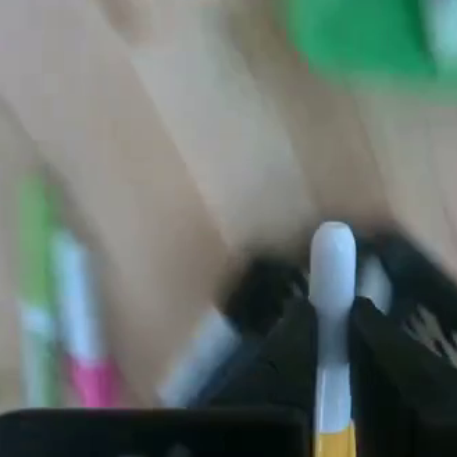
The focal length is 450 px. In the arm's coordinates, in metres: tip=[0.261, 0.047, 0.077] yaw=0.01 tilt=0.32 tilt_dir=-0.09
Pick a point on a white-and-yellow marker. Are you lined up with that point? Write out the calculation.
White-and-yellow marker: pixel (331, 268)
Where the gripper would land: (244, 199)
Error right in the picture: about -0.004 m
Error up in the picture: about 0.016 m, after correcting for the viewing angle (in raw pixels, the point is below the landing spot)
Picture right, in the arm's axes = (cos(yaw), sin(yaw)) = (cos(0.01), sin(0.01)) = (1.000, 0.010)
Picture up, in the arm's axes = (-sin(yaw), cos(yaw)) = (-0.010, 1.000)
Move = error right * picture right + error up * picture up = -0.004 * (1.000, 0.010) + 0.016 * (-0.010, 1.000) = (-0.004, 0.016) m
New position = tip + move = (0.261, 0.047) + (-0.004, 0.016) = (0.257, 0.063) m
Length of the move = sqrt((-0.004)^2 + 0.016^2) = 0.016 m
Lined up (within 0.02 m)? 0.016 < 0.02, so yes
